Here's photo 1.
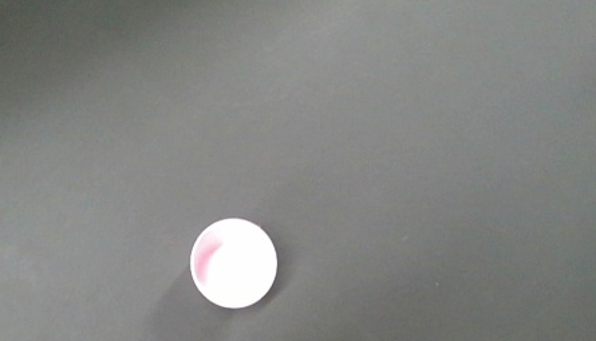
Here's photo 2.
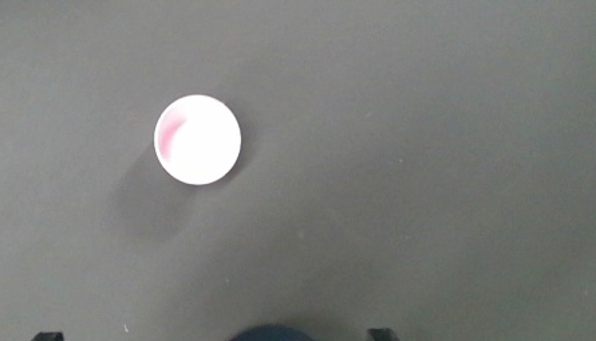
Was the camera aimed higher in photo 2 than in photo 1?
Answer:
No.
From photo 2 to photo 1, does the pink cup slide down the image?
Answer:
Yes.
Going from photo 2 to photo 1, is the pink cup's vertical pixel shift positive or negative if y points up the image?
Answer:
Negative.
